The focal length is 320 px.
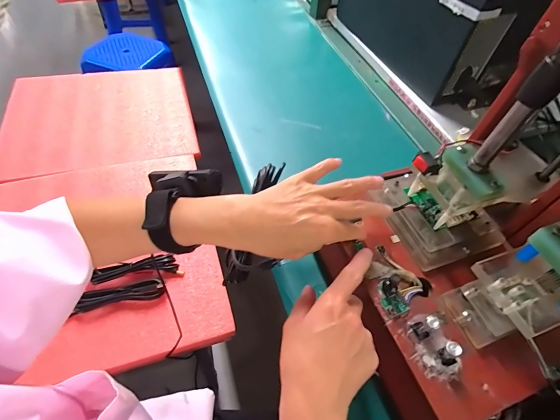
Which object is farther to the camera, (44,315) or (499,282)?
(499,282)

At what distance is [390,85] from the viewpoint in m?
0.653

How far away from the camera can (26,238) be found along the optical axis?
0.848 feet

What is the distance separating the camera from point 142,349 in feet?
1.659

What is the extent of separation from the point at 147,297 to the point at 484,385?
48.7 cm

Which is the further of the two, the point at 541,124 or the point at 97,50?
the point at 97,50

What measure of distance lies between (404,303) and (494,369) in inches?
3.29

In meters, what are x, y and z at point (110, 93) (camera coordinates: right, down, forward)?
(-0.550, -0.378, 1.032)

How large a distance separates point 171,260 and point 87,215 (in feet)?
1.013

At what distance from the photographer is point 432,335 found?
10.82 inches

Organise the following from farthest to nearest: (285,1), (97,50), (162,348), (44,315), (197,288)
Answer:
(97,50)
(285,1)
(197,288)
(162,348)
(44,315)

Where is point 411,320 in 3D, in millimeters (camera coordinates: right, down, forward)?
(117, 99, 283)

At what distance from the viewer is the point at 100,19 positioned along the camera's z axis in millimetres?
2285

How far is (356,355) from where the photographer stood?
239 millimetres

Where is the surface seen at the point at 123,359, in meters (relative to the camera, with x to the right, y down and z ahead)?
(-0.242, 0.232, 0.493)

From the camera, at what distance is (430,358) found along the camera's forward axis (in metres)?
0.261

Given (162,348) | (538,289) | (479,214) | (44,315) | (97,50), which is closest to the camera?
(44,315)

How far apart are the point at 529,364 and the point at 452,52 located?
1.522 feet

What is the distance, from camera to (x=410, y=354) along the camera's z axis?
0.267 meters

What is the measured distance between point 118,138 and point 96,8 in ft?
6.318

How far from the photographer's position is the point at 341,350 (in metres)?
0.235

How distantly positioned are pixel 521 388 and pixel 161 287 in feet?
1.604

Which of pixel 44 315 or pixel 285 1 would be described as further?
pixel 285 1
